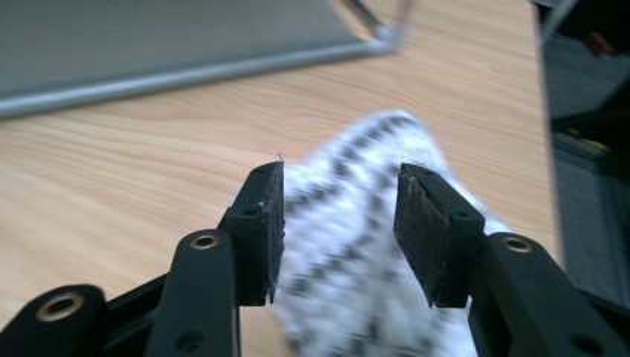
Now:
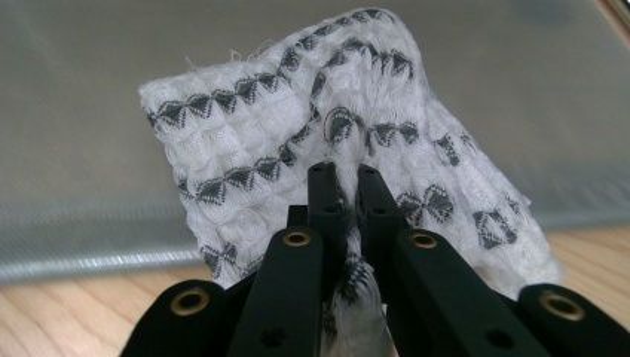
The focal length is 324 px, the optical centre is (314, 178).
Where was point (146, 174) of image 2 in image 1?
[45, 55]
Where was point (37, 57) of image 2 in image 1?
out of view
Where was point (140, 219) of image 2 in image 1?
[41, 73]
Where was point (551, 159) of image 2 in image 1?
[305, 33]
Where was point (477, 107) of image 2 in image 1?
[262, 15]
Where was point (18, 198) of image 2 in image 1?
out of view
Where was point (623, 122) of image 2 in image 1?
[355, 16]
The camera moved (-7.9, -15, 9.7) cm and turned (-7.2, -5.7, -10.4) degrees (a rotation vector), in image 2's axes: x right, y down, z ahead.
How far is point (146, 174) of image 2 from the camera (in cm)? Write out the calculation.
Match in image 1: (45, 55)
Lens distortion: small
With the camera's turn undone = (45, 55) rotated by (7.2, 5.7, 10.4) degrees = (110, -28)
Disparity in y = -28 - 174 = -202 px
Pixels from centre = -28 - 178 = -206 px
Depth = (focal length * move down - pixels from centre * move ahead) / disparity = (324 * (-15) - (-206) * 9.7) / (-202) = (-4860 - (-1998.2)) / (-202) = -2861.8 / (-202) = 14.2 cm
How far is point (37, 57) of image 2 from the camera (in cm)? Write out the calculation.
Match in image 1: out of view, so can't triangulate
Estimated depth ~ 16.2 cm
